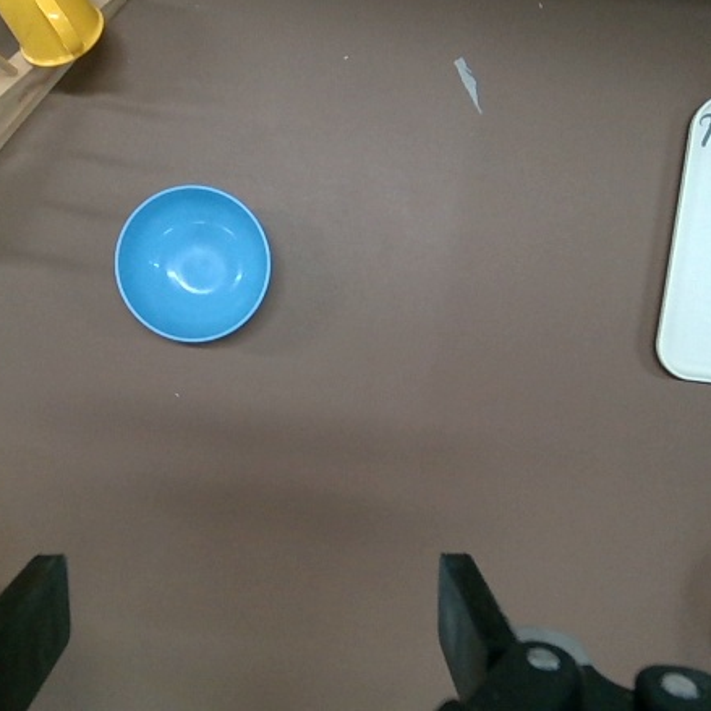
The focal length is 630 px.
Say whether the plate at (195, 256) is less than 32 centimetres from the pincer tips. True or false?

False.

